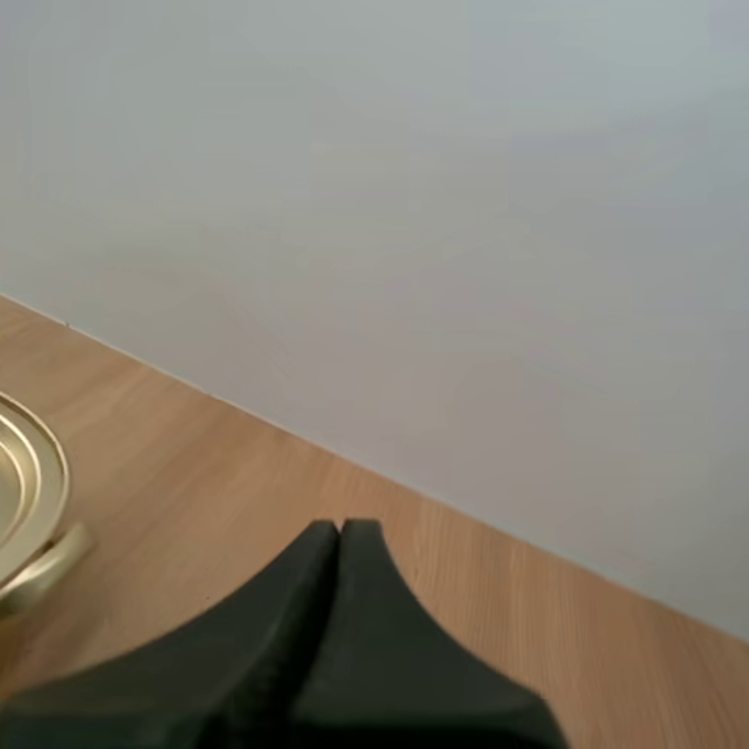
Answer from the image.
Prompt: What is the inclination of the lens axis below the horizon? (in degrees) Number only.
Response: 24

